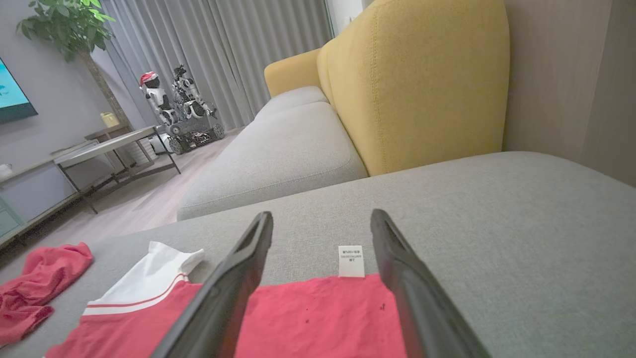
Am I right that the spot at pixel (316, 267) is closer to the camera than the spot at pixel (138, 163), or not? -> Yes.
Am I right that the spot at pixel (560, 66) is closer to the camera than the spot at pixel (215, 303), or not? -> No.
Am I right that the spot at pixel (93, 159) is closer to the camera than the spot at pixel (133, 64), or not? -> Yes.
